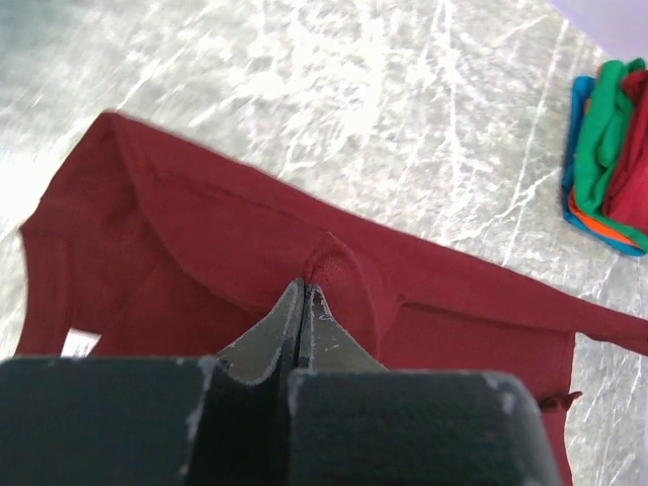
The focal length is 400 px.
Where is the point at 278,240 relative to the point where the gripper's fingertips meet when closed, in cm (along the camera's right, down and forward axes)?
(-2.9, -2.2, 17.3)

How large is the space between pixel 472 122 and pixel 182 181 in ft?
1.113

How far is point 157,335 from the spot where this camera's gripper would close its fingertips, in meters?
0.178

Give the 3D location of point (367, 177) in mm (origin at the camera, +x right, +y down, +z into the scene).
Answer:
(43, -65, 382)

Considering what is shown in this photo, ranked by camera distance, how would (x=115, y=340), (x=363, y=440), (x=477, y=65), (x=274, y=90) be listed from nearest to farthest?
(x=363, y=440) < (x=115, y=340) < (x=274, y=90) < (x=477, y=65)

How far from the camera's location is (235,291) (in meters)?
0.303

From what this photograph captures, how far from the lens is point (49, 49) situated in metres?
0.259

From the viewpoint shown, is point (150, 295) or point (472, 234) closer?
point (150, 295)

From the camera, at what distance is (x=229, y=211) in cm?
30.6

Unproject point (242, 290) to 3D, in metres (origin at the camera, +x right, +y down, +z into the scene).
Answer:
(-0.061, 0.034, 0.305)

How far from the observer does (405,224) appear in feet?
1.328

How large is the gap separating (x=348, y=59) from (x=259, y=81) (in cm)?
9.8

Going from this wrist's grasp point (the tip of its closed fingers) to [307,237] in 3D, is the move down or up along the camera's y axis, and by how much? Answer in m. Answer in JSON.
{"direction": "up", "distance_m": 0.025}

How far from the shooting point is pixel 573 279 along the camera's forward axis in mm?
556

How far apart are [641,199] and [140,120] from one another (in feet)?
1.790

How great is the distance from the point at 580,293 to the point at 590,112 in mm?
249

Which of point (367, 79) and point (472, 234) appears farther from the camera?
point (472, 234)

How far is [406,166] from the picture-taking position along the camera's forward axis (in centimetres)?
40.8

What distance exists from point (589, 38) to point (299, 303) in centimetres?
70.8

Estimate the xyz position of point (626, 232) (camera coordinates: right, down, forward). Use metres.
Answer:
(0.420, -0.018, 0.542)

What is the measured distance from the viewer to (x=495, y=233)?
1.554 feet

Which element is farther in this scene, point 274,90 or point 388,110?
point 388,110

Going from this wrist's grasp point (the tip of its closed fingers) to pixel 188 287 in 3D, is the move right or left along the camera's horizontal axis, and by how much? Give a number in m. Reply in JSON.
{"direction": "left", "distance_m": 0.093}

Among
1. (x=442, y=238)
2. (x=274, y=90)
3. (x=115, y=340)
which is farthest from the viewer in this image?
(x=442, y=238)

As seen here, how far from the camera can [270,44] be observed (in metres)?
0.337

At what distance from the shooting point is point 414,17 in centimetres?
42.0

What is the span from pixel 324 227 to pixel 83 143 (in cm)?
19.1
